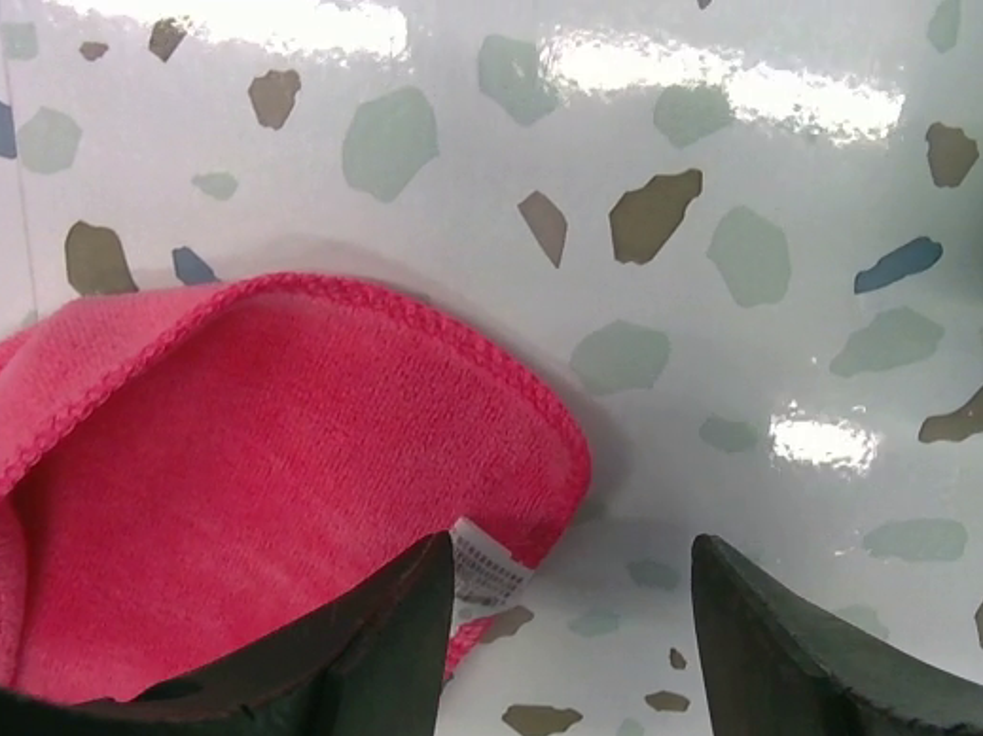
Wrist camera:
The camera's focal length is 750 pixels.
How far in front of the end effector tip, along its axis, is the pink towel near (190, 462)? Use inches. 0.8 inches
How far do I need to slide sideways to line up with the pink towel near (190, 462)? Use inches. 3.2 inches left
